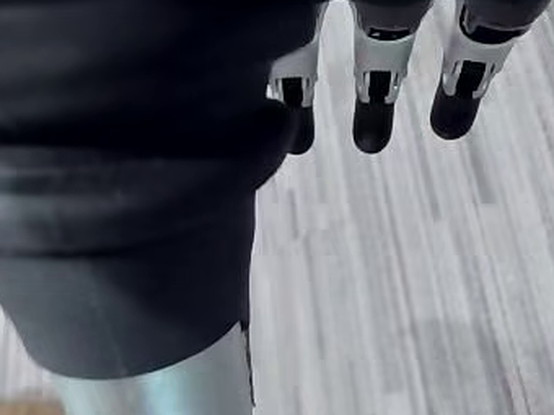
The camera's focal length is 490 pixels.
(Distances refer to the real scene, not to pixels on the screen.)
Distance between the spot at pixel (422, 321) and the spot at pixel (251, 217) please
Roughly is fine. 0.64 meters
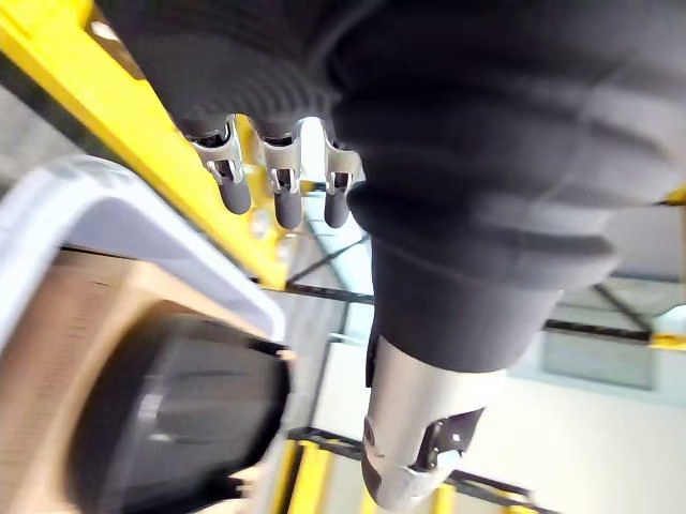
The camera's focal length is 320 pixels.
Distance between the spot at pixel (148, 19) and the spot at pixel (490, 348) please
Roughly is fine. 0.10 meters
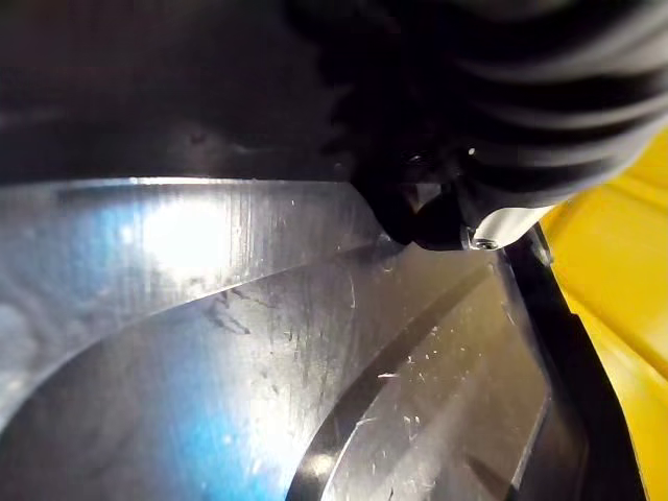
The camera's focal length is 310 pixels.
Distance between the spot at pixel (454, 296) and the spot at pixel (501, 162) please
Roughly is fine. 0.11 meters
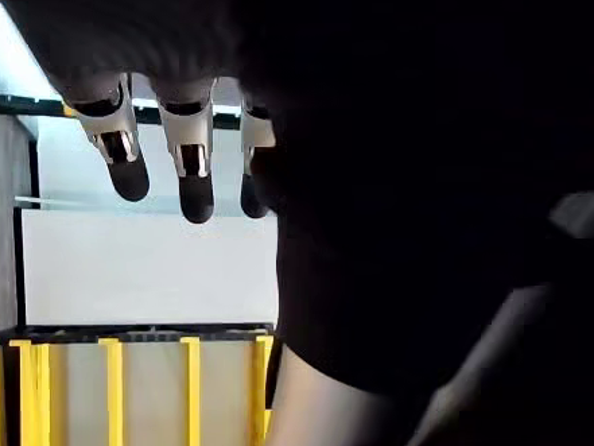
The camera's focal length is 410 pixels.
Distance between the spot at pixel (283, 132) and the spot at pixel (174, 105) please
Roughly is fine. 0.07 meters
